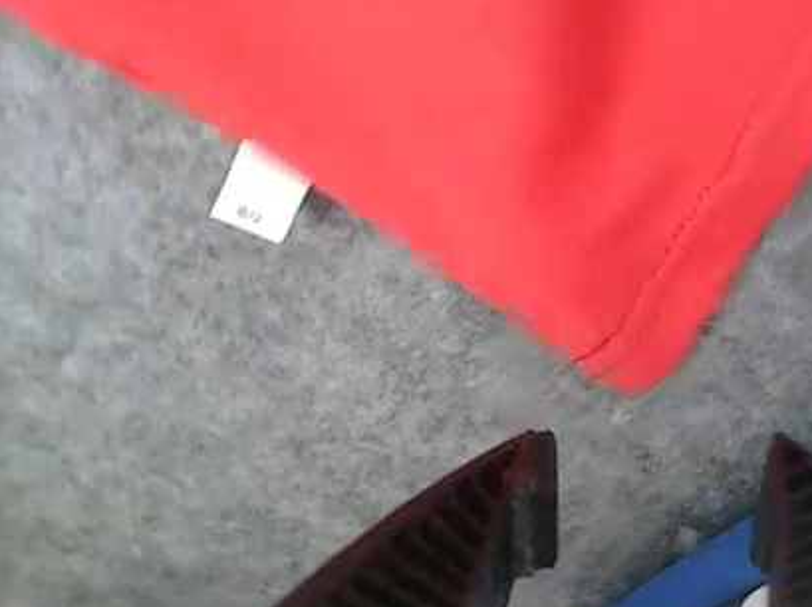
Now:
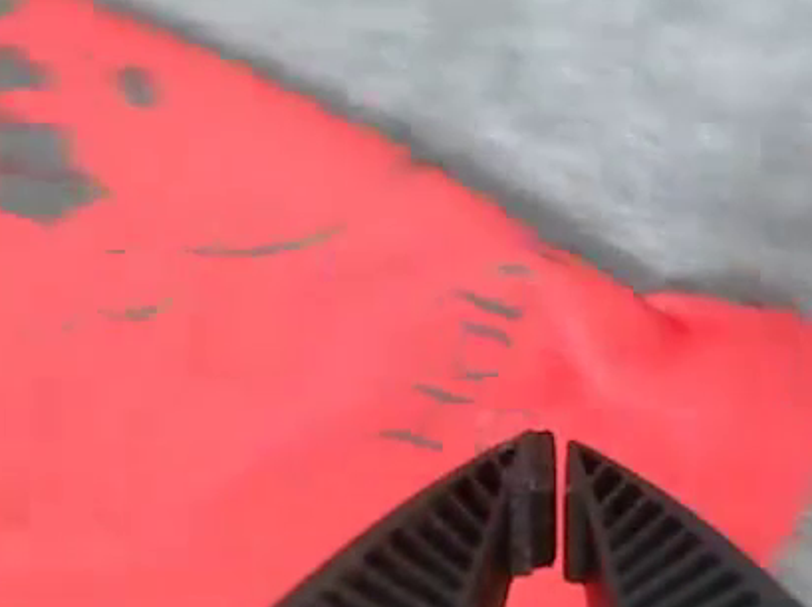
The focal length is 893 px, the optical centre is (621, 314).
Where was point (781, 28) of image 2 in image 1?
out of view
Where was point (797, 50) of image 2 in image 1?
out of view
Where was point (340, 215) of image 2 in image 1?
out of view
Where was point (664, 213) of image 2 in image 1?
out of view
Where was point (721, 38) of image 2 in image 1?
out of view
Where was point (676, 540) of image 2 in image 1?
on the gripper
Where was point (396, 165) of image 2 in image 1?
out of view
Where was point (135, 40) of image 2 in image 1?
out of view
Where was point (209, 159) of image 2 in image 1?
out of view
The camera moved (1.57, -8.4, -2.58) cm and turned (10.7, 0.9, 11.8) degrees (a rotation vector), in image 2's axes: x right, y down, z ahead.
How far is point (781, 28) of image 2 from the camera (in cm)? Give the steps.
Match in image 1: out of view, so can't triangulate
Estimated depth ≈ 19.4 cm
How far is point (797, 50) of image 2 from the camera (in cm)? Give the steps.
Match in image 1: out of view, so can't triangulate
Estimated depth ≈ 19.6 cm
